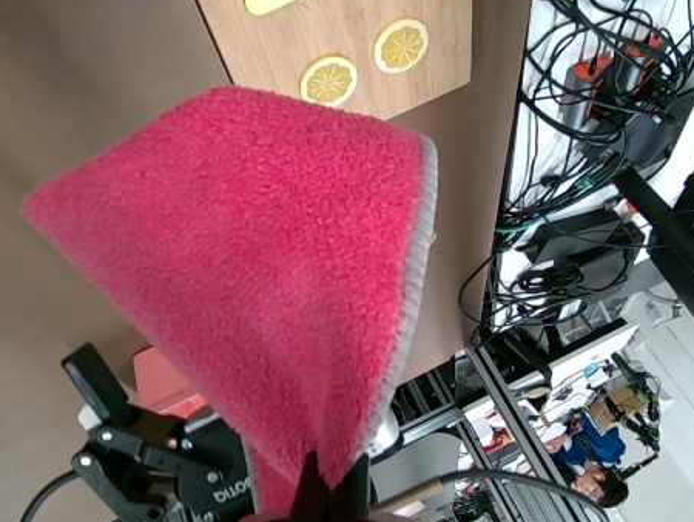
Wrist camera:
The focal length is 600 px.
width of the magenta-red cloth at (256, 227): 10.6 centimeters
